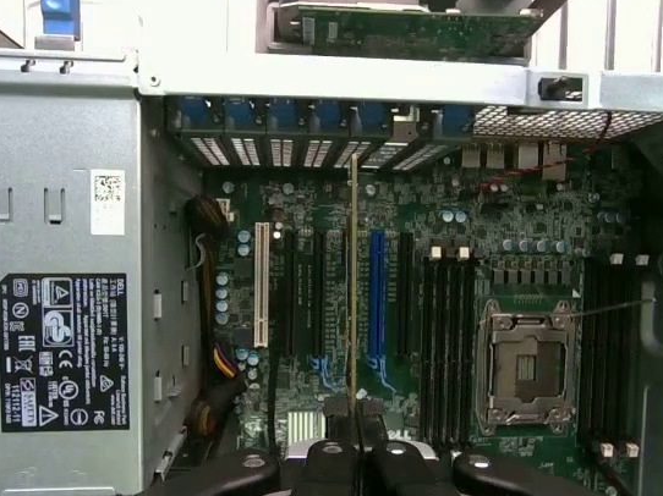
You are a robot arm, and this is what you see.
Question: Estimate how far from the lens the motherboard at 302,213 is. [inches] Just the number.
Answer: 13.6

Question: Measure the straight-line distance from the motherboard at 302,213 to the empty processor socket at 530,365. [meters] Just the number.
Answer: 0.205

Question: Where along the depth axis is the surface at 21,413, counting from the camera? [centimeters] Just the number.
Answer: 18.8

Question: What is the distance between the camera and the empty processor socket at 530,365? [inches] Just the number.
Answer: 14.1

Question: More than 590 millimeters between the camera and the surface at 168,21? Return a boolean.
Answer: false

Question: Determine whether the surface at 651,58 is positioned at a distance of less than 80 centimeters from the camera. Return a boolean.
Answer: true

